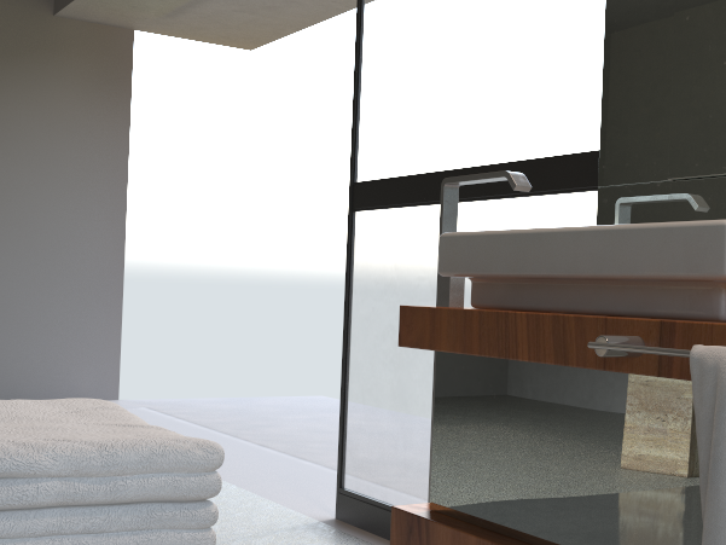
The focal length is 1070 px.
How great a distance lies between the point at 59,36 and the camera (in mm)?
6643

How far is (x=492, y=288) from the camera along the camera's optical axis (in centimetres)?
205

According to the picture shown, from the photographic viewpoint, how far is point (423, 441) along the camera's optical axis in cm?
933

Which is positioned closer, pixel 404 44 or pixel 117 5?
pixel 404 44

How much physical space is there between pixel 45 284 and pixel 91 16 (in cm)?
163

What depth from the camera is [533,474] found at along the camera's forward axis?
71.9 inches

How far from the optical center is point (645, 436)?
1.60 metres

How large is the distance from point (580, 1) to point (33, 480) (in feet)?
15.5

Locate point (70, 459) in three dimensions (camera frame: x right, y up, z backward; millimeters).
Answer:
(-166, -107, -625)

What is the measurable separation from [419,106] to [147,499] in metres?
5.23

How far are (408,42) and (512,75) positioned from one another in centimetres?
87

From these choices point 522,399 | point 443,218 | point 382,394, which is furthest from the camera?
point 382,394

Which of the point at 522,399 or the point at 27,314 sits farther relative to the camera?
the point at 27,314

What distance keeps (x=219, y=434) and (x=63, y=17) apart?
2.87m

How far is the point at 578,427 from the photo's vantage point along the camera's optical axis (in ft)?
5.68

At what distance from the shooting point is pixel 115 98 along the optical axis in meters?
6.81

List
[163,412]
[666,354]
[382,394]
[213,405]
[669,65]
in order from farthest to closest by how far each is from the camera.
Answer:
[213,405]
[163,412]
[382,394]
[669,65]
[666,354]

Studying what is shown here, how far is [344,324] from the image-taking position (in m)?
3.45

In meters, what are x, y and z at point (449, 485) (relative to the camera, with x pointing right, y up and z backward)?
(0.17, -0.41, -2.04)

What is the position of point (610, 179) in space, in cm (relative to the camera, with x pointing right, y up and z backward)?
(54, 20, -229)

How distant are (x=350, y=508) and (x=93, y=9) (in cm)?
408

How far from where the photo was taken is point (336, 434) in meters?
5.51
